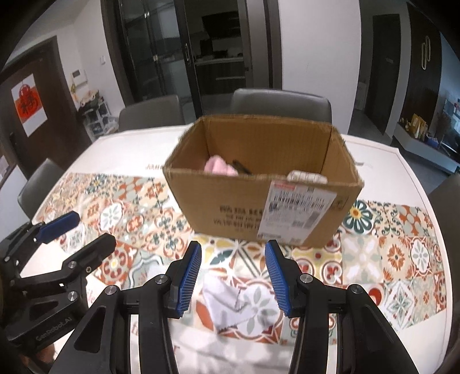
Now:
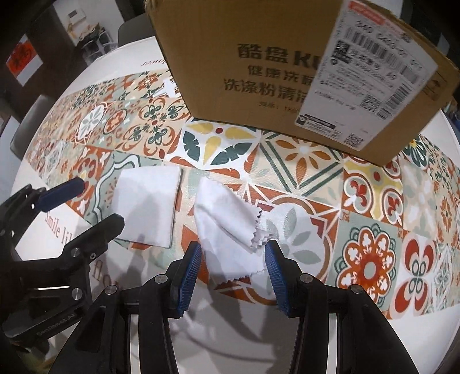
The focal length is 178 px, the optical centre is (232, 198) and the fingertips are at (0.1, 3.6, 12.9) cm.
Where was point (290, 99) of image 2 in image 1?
[251, 228]
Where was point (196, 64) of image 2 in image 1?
[197, 210]
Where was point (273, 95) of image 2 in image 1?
[241, 226]
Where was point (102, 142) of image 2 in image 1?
[128, 239]
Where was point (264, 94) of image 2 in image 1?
[236, 226]
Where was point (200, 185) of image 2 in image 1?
[204, 278]
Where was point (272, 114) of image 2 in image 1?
[242, 233]
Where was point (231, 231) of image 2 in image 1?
[223, 301]
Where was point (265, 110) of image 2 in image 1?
[238, 232]
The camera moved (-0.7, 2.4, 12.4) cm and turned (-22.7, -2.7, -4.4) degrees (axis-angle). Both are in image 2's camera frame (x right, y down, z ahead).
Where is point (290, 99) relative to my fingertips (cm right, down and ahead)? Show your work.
Same point in image 1: (251, 228)
Lens distortion: too large to triangulate
Depth ≈ 12.0 cm
Right of the camera ≈ 4.6 cm
Down from the camera ≈ -7.8 cm
Offset = (right, down, depth) − fingertips = (4.6, -7.8, 12.0) − (0.1, 3.6, 12.9) = (4.5, -11.4, -0.9) cm
Between the fingers? no
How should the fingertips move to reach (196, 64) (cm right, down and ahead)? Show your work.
Same point in image 1: (197, 210)
Lens distortion: too large to triangulate
Depth ≈ 10.9 cm
Right of the camera ≈ -2.9 cm
Down from the camera ≈ -10.6 cm
Offset = (right, down, depth) − fingertips = (-2.9, -10.6, 10.9) − (0.1, 3.6, 12.9) = (-3.0, -14.2, -2.0) cm
Between the fingers? no
